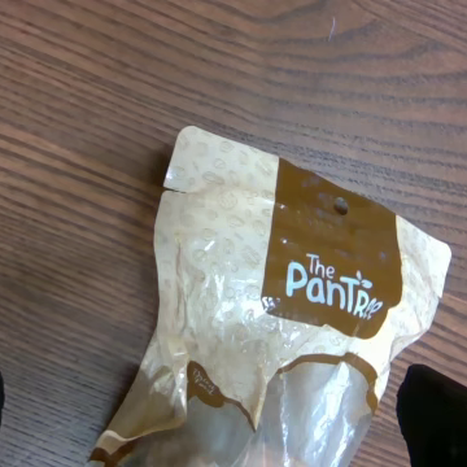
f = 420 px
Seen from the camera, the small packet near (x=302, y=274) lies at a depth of 15.9 centimetres.
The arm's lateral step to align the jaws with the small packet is 4.1 centimetres to the right.
